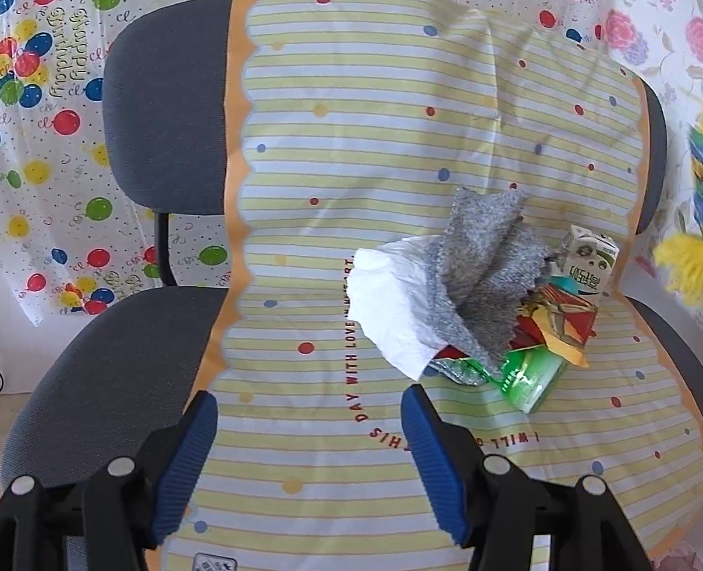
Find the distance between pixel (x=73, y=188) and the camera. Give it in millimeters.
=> 452 millimeters.
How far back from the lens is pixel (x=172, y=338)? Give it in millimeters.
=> 334 millimeters.
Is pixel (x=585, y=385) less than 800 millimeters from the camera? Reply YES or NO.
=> YES.
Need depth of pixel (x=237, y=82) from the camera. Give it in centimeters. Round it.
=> 33 centimeters.
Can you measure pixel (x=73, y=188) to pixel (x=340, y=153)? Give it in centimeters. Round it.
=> 46 centimeters.
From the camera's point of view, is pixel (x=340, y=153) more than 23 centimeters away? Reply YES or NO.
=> YES.
